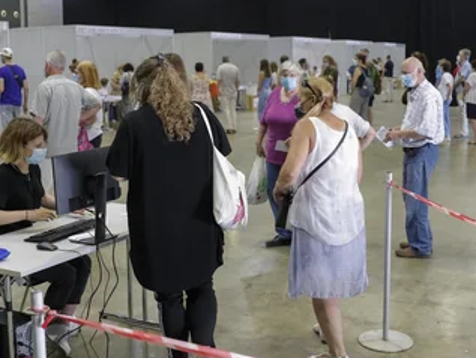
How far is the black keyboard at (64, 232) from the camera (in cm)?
304.1
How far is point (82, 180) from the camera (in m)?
2.910
